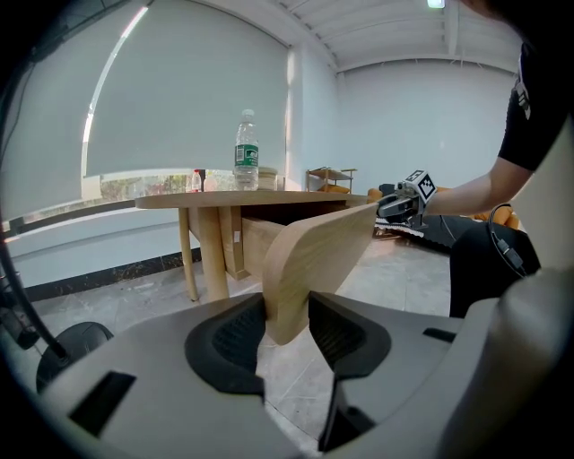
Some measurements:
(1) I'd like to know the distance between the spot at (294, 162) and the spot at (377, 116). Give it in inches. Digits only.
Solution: 67.3
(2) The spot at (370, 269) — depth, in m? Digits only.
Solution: 0.822
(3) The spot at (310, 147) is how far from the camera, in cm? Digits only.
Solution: 150.7
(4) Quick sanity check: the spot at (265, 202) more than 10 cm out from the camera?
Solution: Yes.
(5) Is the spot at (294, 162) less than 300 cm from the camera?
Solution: Yes.
